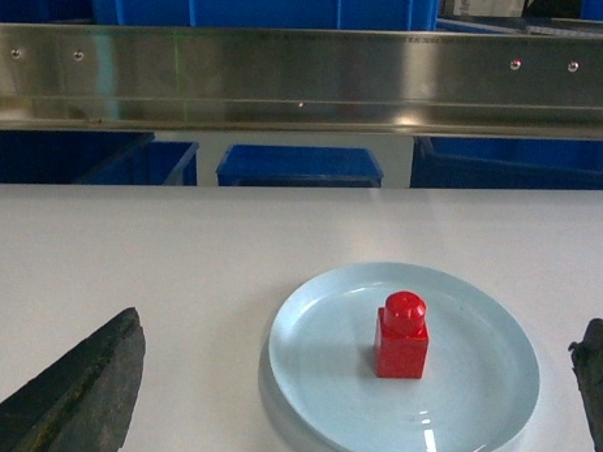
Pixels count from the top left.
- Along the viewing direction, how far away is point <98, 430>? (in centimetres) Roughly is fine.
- 8 centimetres
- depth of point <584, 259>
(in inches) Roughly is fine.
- 19 inches
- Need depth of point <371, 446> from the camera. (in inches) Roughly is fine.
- 12 inches
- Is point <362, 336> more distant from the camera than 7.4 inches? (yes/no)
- yes
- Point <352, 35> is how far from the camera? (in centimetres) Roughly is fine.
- 47 centimetres
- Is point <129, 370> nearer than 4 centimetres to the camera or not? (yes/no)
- no
